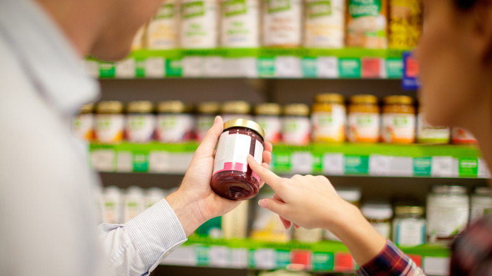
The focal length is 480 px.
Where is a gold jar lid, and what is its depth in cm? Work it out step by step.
Location: (245, 125)
Edge pixels: (224, 123), (264, 130)
Span in the image = √((264 - 224)² + (130 - 123)²) = 41 px
Physical span ≈ 6.3 cm
Distance from the camera = focal length · physical span / span in the image = 480 · 6.3 / 41 = 73.8 cm
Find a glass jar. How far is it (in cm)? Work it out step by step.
Location: (236, 160)
Edge pixels: (231, 199), (245, 119)
Span in the image = √((245 - 231)² + (199 - 119)²) = 81 px
Physical span ≈ 12.2 cm
Distance from the camera = focal length · physical span / span in the image = 480 · 12.2 / 81 = 72.3 cm
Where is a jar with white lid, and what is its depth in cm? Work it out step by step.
Location: (446, 212)
Edge pixels: (439, 239), (454, 186)
Span in the image = √((454 - 439)² + (239 - 186)²) = 55 px
Physical span ≈ 11.9 cm
Distance from the camera = focal length · physical span / span in the image = 480 · 11.9 / 55 = 103.9 cm
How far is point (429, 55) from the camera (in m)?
0.57
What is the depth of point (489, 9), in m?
0.51
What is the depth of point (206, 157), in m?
0.78
